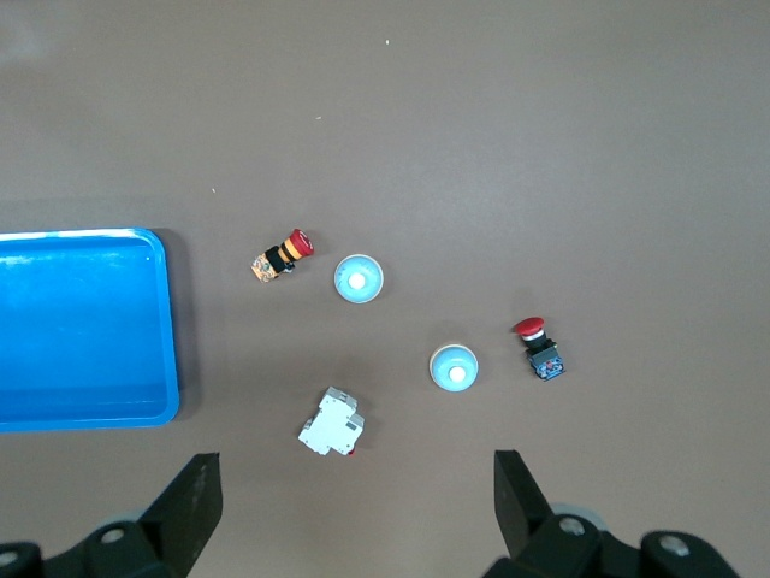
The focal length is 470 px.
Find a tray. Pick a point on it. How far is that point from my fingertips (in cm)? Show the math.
Where the fingertips would meet: pixel (357, 460), depth ≈ 16.4 cm
Tray: pixel (87, 337), depth ≈ 63.2 cm
Forward = object depth - fingertip depth = 63.2 - 16.4 = 46.8 cm
Right of the fingertips ≈ -40.1 cm
Down from the fingertips ≈ 0.4 cm
Distance = √(forward² + right² + down²) = √(46.8² + (-40.1)² + 0.4²) = 61.6 cm
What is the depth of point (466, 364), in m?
0.60
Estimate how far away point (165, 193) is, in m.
0.61
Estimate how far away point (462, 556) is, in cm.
66.1
